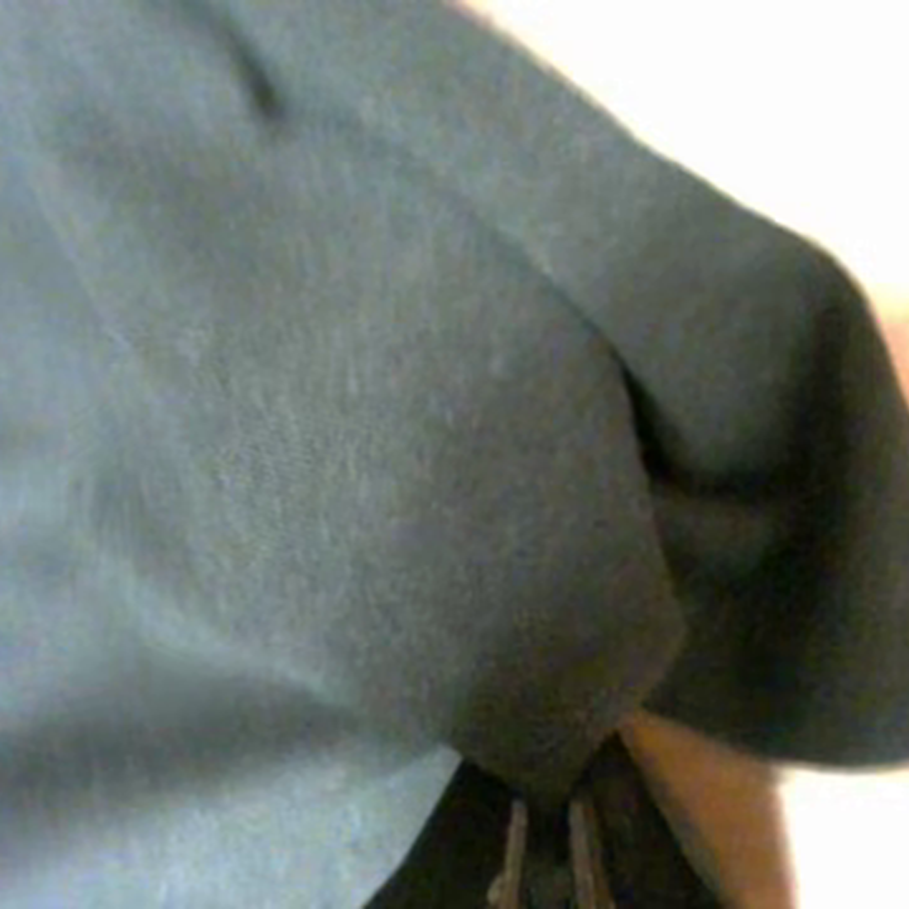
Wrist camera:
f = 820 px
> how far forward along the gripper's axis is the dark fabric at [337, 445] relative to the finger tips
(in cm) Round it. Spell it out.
five centimetres
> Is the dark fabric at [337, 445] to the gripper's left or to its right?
left
